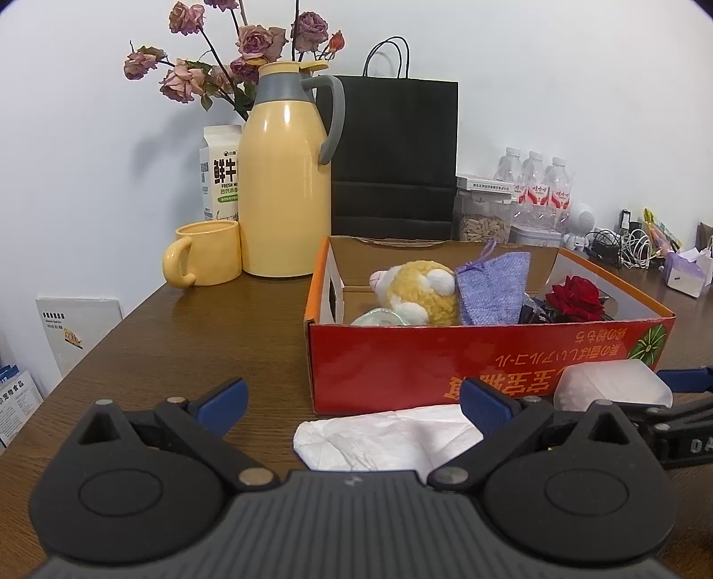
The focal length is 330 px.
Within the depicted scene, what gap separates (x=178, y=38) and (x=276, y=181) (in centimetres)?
53.5

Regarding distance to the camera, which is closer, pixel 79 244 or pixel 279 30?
pixel 279 30

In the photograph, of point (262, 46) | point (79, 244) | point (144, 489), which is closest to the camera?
point (144, 489)

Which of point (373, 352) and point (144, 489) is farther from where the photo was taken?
point (373, 352)

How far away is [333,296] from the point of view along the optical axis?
0.995 feet

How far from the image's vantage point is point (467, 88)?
57.7 centimetres

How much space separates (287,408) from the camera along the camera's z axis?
0.221 m

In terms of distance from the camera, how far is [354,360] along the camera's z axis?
19.1cm

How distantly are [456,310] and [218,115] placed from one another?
2.104ft

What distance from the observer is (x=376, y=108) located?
510 millimetres

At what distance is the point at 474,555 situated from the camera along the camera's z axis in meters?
0.037

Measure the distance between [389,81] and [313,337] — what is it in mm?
510

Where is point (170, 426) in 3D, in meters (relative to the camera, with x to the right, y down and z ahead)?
(-0.049, 0.034, 0.075)

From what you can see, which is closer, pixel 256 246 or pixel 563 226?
pixel 256 246

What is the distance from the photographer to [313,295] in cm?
21.9

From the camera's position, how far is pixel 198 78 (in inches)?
15.13

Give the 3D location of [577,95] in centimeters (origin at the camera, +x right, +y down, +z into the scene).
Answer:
(54.4, -49.5, 56.1)

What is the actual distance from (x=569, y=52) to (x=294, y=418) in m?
0.937

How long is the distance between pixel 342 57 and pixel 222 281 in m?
0.506

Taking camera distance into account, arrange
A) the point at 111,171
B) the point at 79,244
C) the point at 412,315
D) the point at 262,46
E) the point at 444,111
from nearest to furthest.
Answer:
the point at 412,315, the point at 262,46, the point at 444,111, the point at 111,171, the point at 79,244

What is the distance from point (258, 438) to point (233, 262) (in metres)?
0.309

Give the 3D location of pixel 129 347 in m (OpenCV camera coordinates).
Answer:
(-0.228, 0.050, 0.279)

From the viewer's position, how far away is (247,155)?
1.320ft
